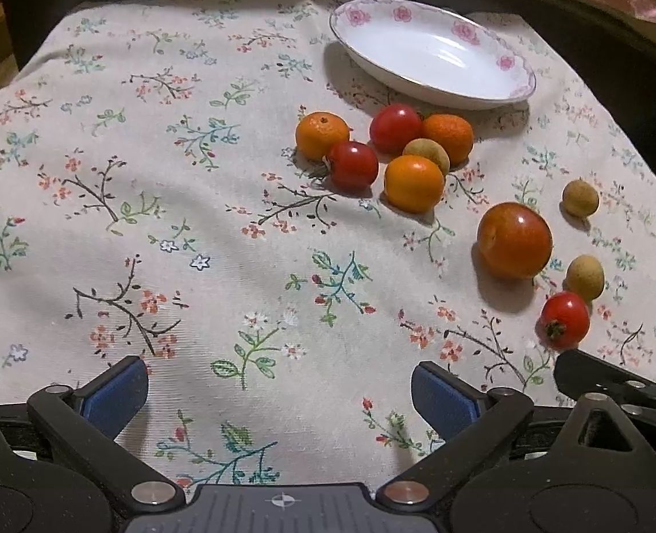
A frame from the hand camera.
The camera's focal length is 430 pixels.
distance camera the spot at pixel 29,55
Approx. 37.6 cm.
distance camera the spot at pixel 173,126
Approx. 25.5 cm.
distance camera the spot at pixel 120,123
Approx. 25.0 cm.
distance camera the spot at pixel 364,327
Approx. 19.7 cm.
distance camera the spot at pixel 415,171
Approx. 23.1 cm.
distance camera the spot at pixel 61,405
Approx. 7.7 cm.
